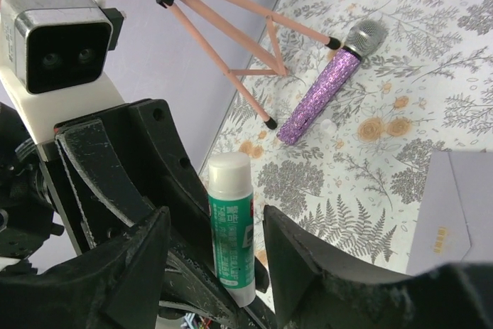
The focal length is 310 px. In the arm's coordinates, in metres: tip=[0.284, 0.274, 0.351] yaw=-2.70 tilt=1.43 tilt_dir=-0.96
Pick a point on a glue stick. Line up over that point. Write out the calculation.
Glue stick: pixel (231, 228)
Where the gripper would land: (450, 278)
Gap right in the picture ≈ 0.013 m, ignoring height (the point only appears left of the landing spot because of the viewpoint)
Gap up in the picture ≈ -0.012 m, ignoring height (the point only appears above the landing spot because of the viewpoint)
Picture right, in the arm's axes = (cos(yaw), sin(yaw)) = (cos(-2.70), sin(-2.70)) = (-0.904, -0.427)
Picture up, in the arm's axes = (-sin(yaw), cos(yaw)) = (0.427, -0.904)
Move = gap right * picture right + gap up * picture up = 0.013 * (-0.904, -0.427) + (-0.012) * (0.427, -0.904) = (-0.017, 0.005) m
Target = tip + move = (0.284, 0.274) + (-0.017, 0.005) = (0.267, 0.279) m
Length of the move = sqrt((-0.017)^2 + 0.005^2) = 0.018 m
Lined up before moving (within 0.02 m)? 0.018 < 0.02, so yes
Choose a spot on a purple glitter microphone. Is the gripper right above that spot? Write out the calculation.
Purple glitter microphone: pixel (329, 78)
Where the gripper would land: (450, 278)
Gap right in the picture ≈ -0.068 m
Gap up in the picture ≈ 0.326 m
Picture right, in the arm's axes = (cos(yaw), sin(yaw)) = (cos(-2.70), sin(-2.70)) = (-0.904, -0.427)
Picture up, in the arm's axes = (-sin(yaw), cos(yaw)) = (0.427, -0.904)
Move = gap right * picture right + gap up * picture up = -0.068 * (-0.904, -0.427) + 0.326 * (0.427, -0.904) = (0.201, -0.266) m
Target = tip + move = (0.284, 0.274) + (0.201, -0.266) = (0.485, 0.008) m
Length of the move = sqrt(0.201^2 + (-0.266)^2) = 0.333 m
Lined up (within 0.02 m)? 0.333 >= 0.02, so no
